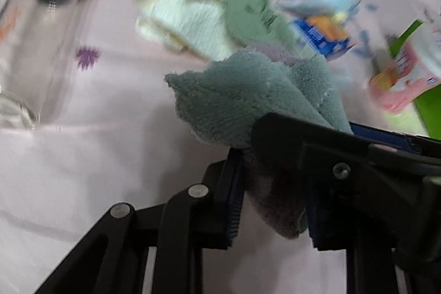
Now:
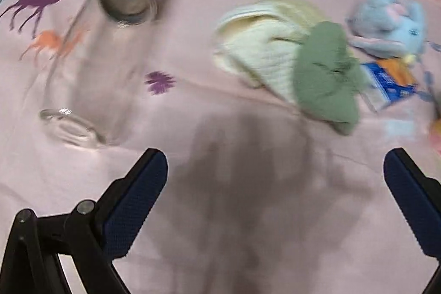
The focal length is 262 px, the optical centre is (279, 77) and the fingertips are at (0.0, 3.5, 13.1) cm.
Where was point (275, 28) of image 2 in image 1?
out of view
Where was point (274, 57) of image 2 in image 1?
[195, 18]
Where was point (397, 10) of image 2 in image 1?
out of view
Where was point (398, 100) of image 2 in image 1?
[331, 56]
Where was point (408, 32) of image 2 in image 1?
out of view
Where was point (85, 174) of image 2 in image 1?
[22, 157]
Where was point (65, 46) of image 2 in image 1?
out of view
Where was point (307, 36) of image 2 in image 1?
out of view
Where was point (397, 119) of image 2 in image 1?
[332, 75]
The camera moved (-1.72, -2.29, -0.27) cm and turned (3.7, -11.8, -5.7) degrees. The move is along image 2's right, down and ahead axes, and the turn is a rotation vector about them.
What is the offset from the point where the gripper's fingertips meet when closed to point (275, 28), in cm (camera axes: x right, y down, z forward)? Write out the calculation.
Same point in image 1: out of view, so can't triangulate
Depth by eye ≈ 20.9 cm
Right of the camera = (x − centre x) × depth ÷ focal length = (275 − 279) × 20.9 ÷ 262 = -0.3 cm
Down from the camera = (y − centre y) × depth ÷ focal length = (28 − 77) × 20.9 ÷ 262 = -3.9 cm
Offset = (right, down, depth) − fingertips = (-0.3, -3.9, 20.9) − (0.0, 3.5, 13.1) = (-0.3, -7.4, 7.8) cm
Would the fingertips close on that exact spot? no
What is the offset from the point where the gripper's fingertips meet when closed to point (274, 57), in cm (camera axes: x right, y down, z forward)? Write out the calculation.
Same point in image 1: (195, 18)
Lens distortion: too large to triangulate
Depth by eye ≈ 20.9 cm
Right of the camera = (x − centre x) × depth ÷ focal length = (274 − 279) × 20.9 ÷ 262 = -0.4 cm
Down from the camera = (y − centre y) × depth ÷ focal length = (57 − 77) × 20.9 ÷ 262 = -1.6 cm
Offset = (right, down, depth) − fingertips = (-0.4, -1.6, 20.9) − (0.0, 3.5, 13.1) = (-0.4, -5.1, 7.8) cm
Would the fingertips close on that exact spot? no
